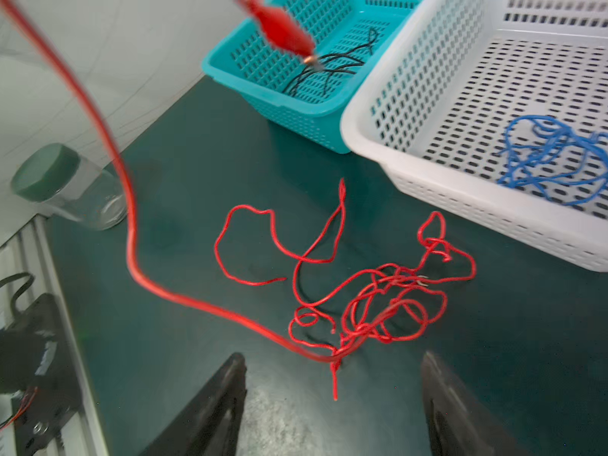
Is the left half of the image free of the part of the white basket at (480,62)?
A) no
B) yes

B

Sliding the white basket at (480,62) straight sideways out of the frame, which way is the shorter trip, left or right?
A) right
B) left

A

